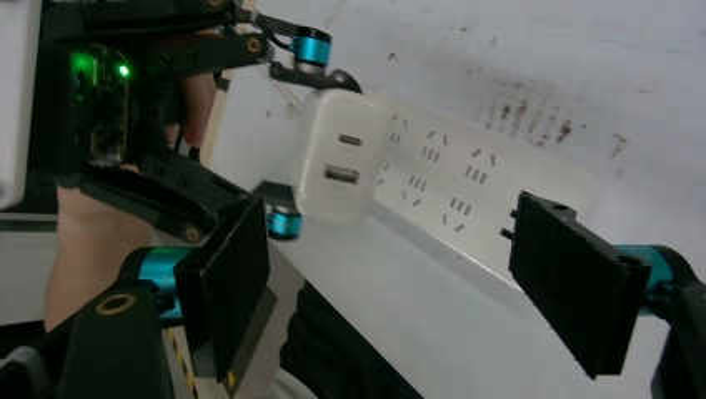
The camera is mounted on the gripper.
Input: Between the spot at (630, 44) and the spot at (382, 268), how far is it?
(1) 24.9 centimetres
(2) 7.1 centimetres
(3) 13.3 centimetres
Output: (1) 24.9 centimetres
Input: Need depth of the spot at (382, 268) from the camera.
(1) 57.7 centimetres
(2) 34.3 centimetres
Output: (2) 34.3 centimetres
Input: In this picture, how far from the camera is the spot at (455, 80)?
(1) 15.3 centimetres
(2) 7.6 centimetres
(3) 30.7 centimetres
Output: (3) 30.7 centimetres
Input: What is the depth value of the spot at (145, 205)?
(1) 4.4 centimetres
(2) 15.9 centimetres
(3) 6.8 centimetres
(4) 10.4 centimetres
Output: (2) 15.9 centimetres
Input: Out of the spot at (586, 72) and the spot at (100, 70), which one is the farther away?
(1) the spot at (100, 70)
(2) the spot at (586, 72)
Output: (2) the spot at (586, 72)
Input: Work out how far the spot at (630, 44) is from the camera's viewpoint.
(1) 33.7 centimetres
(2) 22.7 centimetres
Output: (2) 22.7 centimetres
